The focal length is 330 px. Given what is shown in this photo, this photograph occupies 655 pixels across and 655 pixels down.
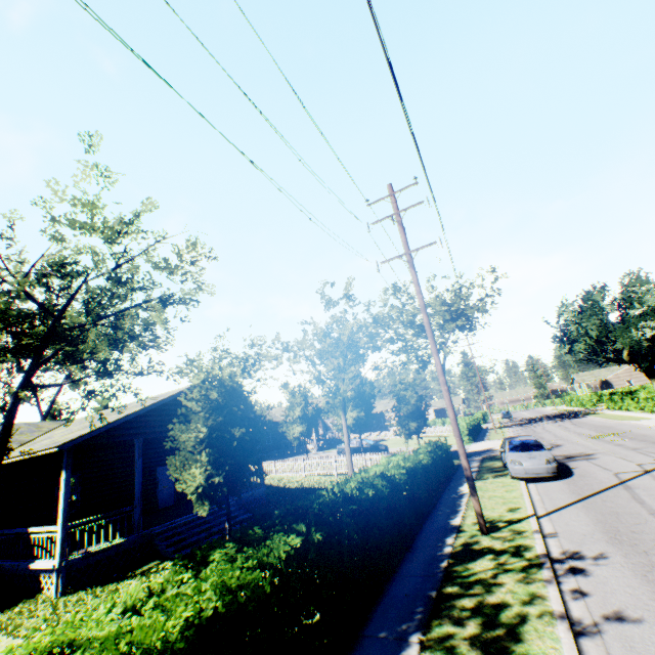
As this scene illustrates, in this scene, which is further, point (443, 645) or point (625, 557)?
point (625, 557)

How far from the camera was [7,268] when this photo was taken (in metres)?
5.37

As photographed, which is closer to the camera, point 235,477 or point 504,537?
point 504,537

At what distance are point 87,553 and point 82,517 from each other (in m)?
5.70

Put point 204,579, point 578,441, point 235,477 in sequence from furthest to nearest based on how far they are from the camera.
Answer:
point 578,441
point 235,477
point 204,579

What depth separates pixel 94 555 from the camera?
429 inches

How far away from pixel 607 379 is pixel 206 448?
90218 millimetres

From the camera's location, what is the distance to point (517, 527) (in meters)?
9.12

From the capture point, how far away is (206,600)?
3.76m

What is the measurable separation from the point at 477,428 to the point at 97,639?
4431 cm

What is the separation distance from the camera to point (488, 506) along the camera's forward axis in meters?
11.5

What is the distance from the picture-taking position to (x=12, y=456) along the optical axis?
37.2 ft

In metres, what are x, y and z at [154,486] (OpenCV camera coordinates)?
(-9.67, 8.87, 18.25)

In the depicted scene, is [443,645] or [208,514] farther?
[208,514]

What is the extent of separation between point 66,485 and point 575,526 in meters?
15.3

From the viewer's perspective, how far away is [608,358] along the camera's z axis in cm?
3553

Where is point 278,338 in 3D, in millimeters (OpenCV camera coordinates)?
(-3120, 690, 21016)

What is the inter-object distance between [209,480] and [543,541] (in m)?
9.22

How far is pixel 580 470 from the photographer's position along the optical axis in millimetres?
14648

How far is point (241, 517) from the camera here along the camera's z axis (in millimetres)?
15422

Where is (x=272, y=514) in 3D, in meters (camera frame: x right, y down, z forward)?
(-2.68, 9.13, 16.02)

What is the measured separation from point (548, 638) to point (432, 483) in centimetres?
944

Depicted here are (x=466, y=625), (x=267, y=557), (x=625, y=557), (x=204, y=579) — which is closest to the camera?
(x=204, y=579)
